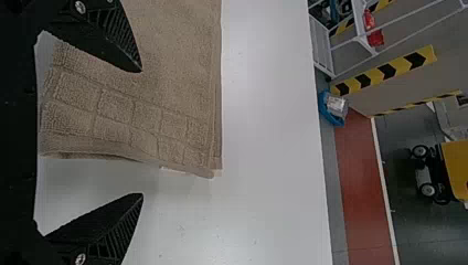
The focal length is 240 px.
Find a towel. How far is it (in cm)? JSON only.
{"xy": [141, 117], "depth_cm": 22.6}
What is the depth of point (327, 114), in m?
2.012
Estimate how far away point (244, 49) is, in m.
0.361
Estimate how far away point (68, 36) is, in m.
0.134
